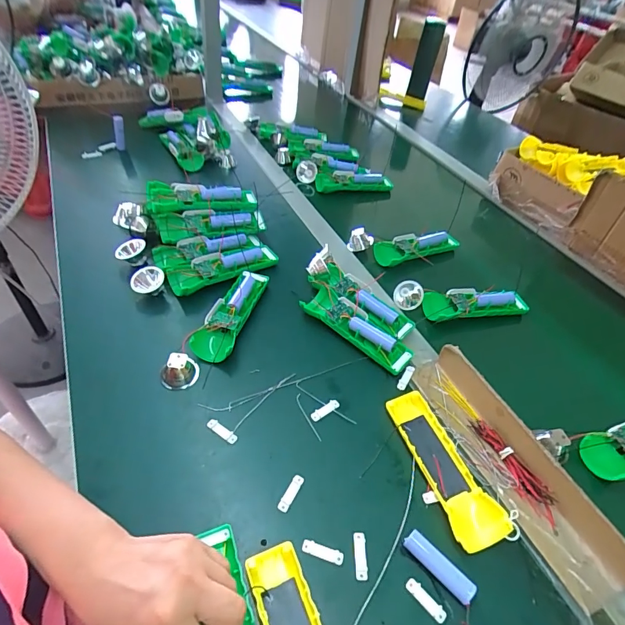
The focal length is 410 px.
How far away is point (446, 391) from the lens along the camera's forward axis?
0.503 meters

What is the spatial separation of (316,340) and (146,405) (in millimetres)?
227

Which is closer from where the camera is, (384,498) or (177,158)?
(384,498)

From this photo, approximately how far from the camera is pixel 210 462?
426 mm

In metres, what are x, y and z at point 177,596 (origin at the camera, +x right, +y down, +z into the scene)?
(-0.083, 0.175, 0.250)

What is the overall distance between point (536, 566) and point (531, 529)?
32 mm

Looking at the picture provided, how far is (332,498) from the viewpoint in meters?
0.404

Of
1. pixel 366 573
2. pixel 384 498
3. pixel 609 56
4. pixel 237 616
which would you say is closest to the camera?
pixel 237 616

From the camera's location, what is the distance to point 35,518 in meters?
0.288

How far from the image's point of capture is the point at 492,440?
45.1cm

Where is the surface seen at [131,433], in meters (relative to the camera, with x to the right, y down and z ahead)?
(-0.200, 0.134, 0.448)

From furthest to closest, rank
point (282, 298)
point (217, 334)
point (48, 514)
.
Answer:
point (282, 298)
point (217, 334)
point (48, 514)

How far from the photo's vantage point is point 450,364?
1.679 ft

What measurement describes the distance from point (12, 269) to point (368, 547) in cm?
143.2

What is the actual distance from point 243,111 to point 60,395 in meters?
1.232

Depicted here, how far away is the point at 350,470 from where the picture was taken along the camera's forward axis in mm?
426

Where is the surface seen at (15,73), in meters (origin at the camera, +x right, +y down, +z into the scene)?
(-0.418, -0.336, 0.571)

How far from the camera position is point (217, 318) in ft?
1.745

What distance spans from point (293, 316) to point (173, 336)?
171mm

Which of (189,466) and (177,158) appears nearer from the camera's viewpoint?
(189,466)

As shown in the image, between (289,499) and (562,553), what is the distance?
0.265m

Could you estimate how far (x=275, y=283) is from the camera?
620 millimetres

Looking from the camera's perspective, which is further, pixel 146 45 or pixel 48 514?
pixel 146 45
